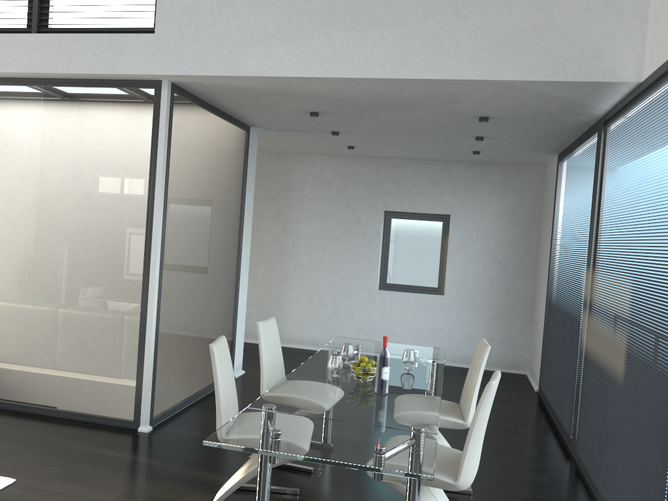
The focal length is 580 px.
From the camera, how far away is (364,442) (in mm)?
2497

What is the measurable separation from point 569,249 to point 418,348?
1900 mm

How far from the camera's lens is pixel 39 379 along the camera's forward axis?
4668mm

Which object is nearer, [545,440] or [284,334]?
[545,440]

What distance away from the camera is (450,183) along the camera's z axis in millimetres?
7645

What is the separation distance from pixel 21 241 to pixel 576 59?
14.2ft

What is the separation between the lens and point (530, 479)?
4.08m

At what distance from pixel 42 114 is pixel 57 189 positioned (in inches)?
24.3

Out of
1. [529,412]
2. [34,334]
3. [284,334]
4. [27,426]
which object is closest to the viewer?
[27,426]

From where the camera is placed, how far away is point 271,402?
2.98m

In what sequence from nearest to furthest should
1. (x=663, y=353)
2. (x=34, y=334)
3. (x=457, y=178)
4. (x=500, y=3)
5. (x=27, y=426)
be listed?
(x=663, y=353)
(x=500, y=3)
(x=27, y=426)
(x=34, y=334)
(x=457, y=178)

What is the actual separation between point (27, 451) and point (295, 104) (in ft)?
10.8

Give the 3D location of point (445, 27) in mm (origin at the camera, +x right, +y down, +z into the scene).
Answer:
(735, -1477, 3823)

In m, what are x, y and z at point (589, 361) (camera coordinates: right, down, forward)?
(1.91, 0.83, 4.34)

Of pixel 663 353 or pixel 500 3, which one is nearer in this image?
pixel 663 353

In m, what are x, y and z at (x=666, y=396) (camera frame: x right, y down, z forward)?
(1.60, 0.70, 2.78)

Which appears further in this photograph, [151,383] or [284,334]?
[284,334]

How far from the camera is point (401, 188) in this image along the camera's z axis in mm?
7781

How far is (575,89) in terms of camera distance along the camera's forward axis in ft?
12.6

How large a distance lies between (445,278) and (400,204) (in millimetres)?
1164

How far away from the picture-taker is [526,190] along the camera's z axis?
745cm

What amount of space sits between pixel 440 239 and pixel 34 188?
5.05 m

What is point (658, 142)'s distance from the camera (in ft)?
10.7
